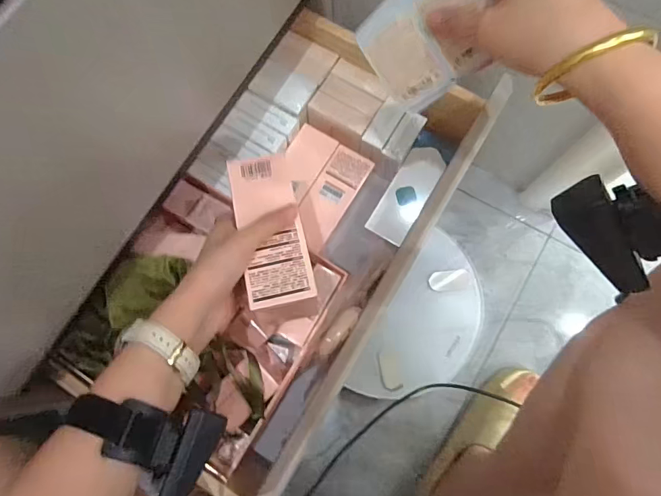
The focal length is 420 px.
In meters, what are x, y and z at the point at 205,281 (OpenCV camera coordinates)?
(-0.098, 0.026, 0.327)

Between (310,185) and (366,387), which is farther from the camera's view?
(366,387)

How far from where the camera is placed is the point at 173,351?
0.984 ft

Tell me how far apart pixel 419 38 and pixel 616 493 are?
336mm

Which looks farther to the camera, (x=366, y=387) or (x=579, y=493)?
(x=366, y=387)

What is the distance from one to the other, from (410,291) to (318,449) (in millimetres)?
265

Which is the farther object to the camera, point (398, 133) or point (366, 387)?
point (366, 387)

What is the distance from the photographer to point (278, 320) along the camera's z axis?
0.46 meters

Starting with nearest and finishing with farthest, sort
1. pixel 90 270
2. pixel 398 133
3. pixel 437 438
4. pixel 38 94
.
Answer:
pixel 38 94, pixel 90 270, pixel 398 133, pixel 437 438

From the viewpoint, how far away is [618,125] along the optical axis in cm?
21.5

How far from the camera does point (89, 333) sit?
0.47m

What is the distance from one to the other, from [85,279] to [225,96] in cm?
21.8

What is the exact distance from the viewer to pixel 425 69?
0.31m

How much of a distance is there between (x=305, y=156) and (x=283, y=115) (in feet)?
0.19

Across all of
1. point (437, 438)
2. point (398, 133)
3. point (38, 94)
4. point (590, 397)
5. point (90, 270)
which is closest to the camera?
point (38, 94)

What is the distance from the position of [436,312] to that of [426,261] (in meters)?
0.08

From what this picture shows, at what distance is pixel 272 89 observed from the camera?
55.5 cm

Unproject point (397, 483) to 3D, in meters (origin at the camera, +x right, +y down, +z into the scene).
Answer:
(0.097, 0.340, 0.613)

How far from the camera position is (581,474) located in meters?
0.30

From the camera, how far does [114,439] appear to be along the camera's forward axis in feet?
0.86

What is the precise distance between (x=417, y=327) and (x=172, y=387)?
16.82 inches

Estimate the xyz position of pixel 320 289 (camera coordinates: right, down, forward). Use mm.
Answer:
(-11, 46, 471)

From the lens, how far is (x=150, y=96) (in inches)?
13.38
